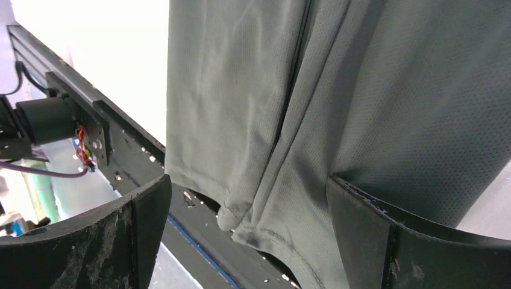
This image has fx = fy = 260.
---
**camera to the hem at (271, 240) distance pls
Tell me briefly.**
Looks like 0.191m.

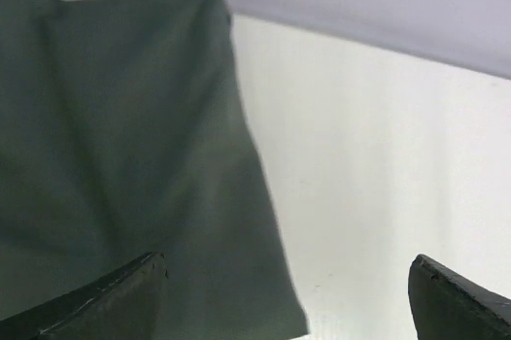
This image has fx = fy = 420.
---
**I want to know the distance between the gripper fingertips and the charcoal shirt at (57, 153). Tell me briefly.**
0.128m away.

